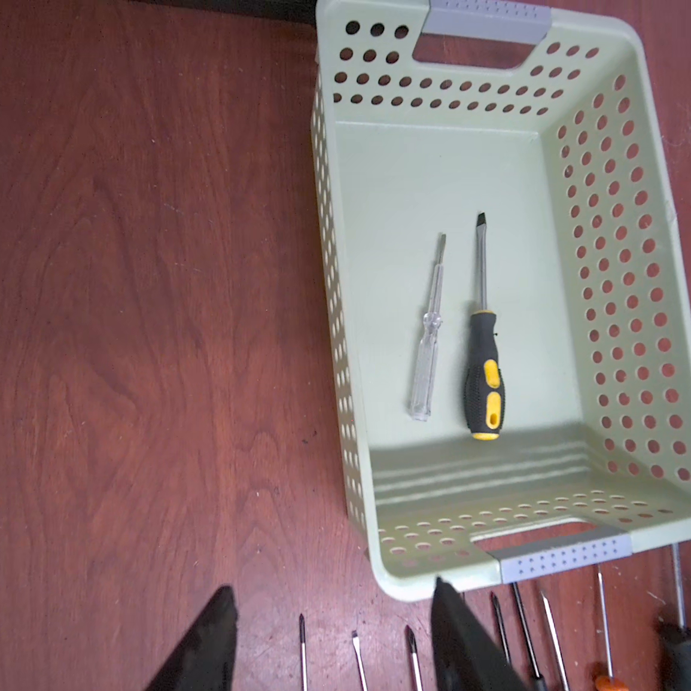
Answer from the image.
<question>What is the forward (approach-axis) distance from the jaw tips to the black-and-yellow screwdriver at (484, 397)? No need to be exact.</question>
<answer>17 cm</answer>
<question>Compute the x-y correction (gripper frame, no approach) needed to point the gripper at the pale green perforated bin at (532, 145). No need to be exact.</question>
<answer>16 cm to the right, 9 cm up</answer>
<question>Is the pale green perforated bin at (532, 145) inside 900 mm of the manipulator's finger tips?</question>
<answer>yes</answer>
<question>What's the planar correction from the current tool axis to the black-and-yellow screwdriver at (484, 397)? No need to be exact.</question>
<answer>10 cm to the right, 5 cm down</answer>
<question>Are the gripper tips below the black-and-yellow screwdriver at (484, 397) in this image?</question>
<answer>yes</answer>
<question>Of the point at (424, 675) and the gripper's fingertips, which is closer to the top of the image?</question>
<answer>the gripper's fingertips</answer>
